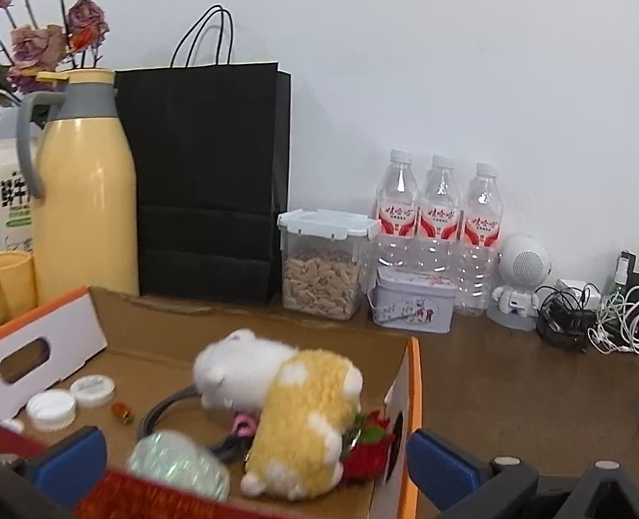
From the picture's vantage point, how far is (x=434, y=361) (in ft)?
1.688

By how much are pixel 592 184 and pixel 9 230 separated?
0.908 metres

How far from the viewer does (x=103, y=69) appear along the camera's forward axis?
490 mm

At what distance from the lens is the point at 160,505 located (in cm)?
18.9

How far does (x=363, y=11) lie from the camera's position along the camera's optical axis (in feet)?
2.087

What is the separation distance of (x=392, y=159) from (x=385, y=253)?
0.139m

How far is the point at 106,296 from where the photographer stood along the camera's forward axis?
43.4 centimetres

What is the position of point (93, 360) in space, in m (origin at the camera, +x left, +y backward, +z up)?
(0.230, -0.424, -0.100)

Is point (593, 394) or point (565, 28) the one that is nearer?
point (593, 394)

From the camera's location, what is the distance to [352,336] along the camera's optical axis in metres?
0.397

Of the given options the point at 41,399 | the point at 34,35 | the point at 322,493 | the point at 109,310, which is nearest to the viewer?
the point at 322,493

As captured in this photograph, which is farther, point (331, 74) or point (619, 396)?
point (331, 74)

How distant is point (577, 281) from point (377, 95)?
0.426 meters

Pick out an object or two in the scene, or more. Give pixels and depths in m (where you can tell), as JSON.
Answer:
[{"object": "clear ribbed plastic bottle", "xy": [396, 199]}, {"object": "cardboard box", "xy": [387, 419]}, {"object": "brown wooden tabletop", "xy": [537, 389], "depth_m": 0.469}]

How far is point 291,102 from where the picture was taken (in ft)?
2.236

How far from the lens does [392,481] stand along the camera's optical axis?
0.784 ft

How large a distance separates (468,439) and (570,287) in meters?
0.389

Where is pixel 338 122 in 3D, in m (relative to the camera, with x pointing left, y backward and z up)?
(-0.033, -0.683, 0.209)
